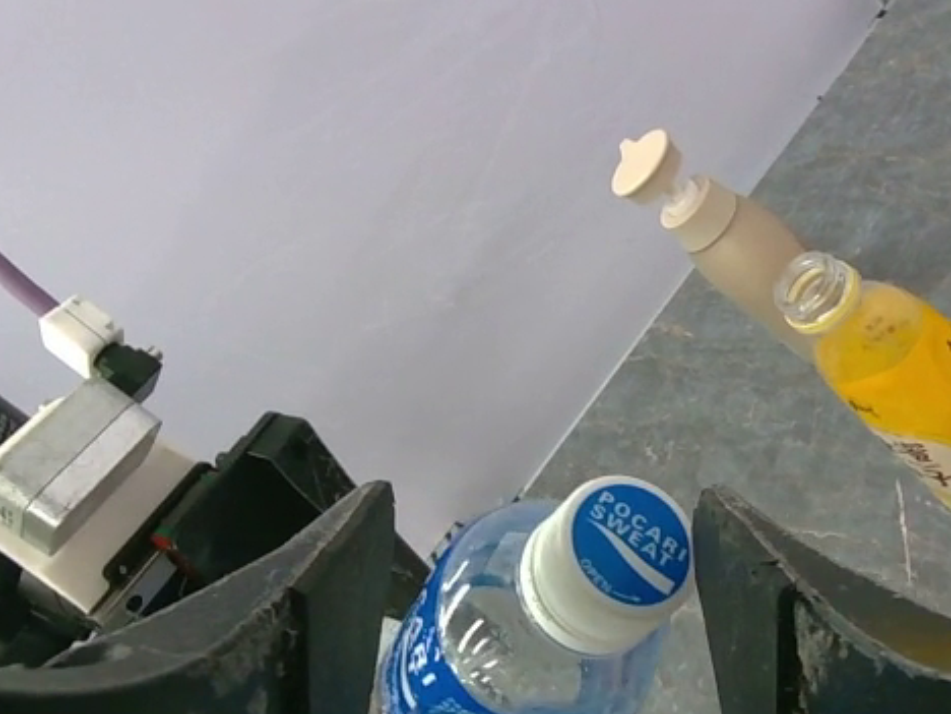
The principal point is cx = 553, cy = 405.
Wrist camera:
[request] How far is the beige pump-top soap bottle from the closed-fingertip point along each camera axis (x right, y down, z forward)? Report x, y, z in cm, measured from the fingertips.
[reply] (12.0, -11.9, 35.3)
